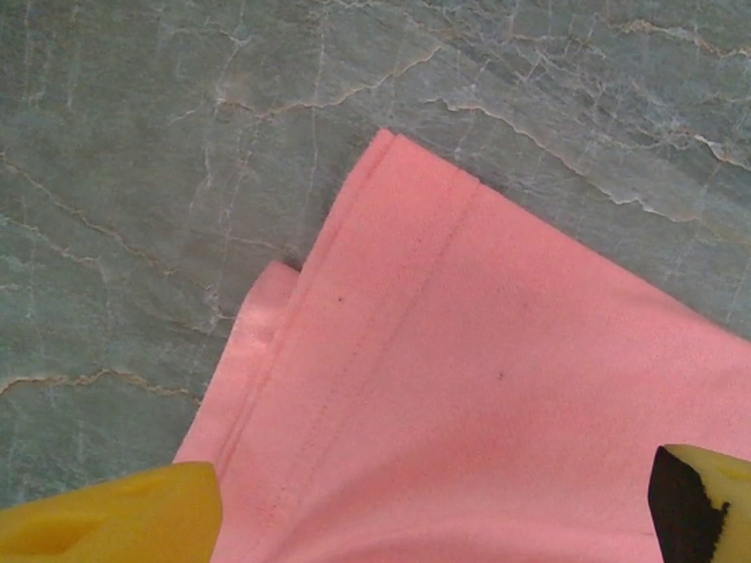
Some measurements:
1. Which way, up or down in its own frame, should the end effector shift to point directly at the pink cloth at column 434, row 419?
down
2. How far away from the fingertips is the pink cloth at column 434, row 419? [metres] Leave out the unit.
0.049
